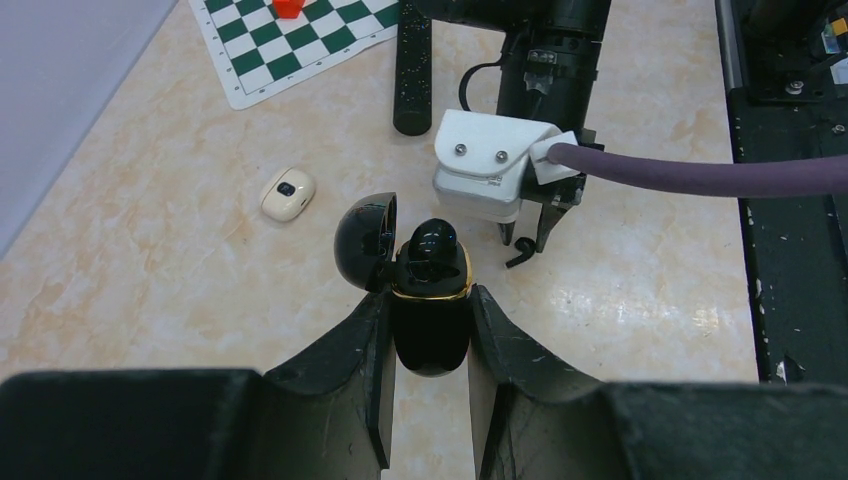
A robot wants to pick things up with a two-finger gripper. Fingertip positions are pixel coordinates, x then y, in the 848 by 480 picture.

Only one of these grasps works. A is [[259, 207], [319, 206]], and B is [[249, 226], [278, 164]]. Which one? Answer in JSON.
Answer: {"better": "A", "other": "slips"}

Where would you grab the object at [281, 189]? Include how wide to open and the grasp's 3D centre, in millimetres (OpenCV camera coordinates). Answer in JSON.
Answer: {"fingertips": [[261, 227], [321, 172]], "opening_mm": 80, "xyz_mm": [-137, -40, 424]}

